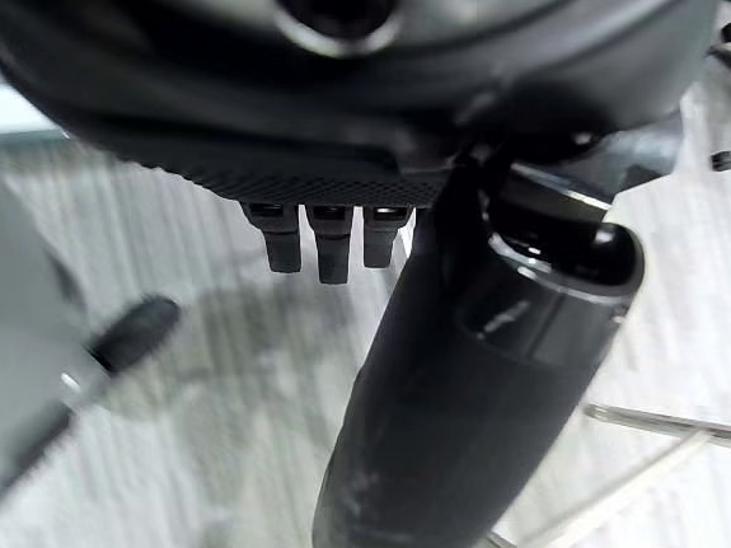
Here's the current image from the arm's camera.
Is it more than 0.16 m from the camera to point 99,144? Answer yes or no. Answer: No
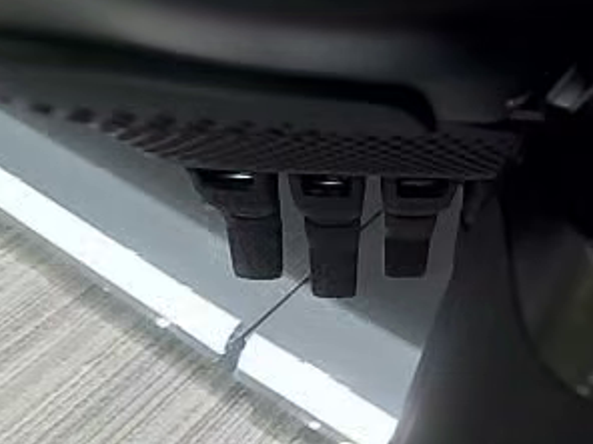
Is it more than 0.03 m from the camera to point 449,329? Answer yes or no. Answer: Yes
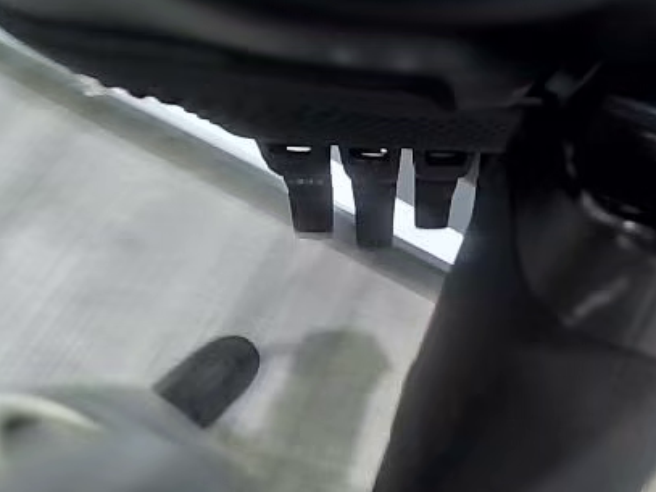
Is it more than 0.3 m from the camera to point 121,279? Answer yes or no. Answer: Yes
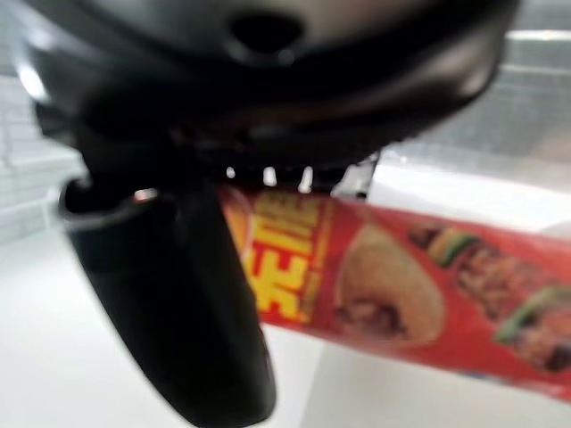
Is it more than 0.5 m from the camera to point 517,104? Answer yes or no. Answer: No
